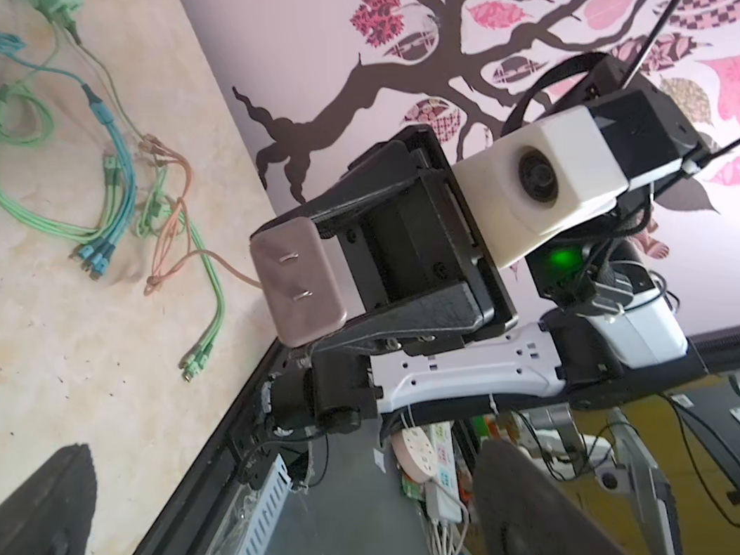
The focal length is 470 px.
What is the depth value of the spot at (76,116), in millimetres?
421 millimetres
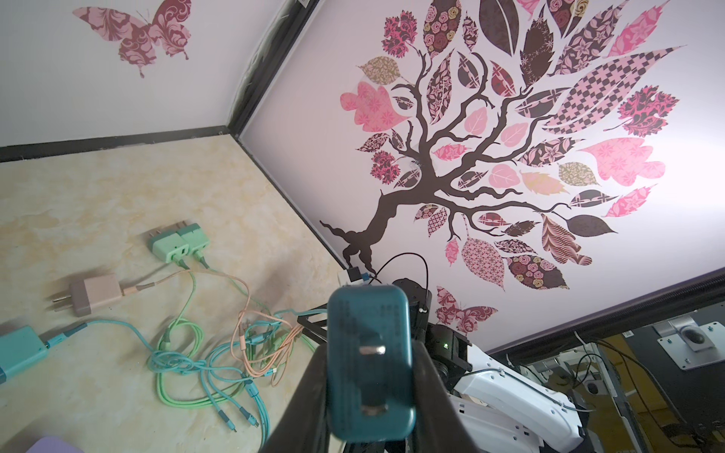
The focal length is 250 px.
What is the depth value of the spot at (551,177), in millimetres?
569 millimetres
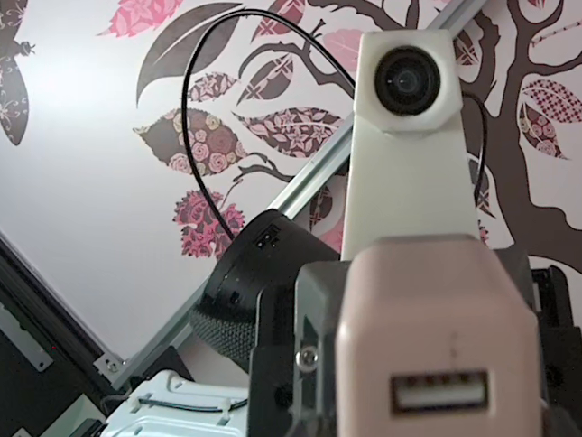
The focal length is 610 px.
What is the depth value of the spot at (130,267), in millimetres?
810 millimetres
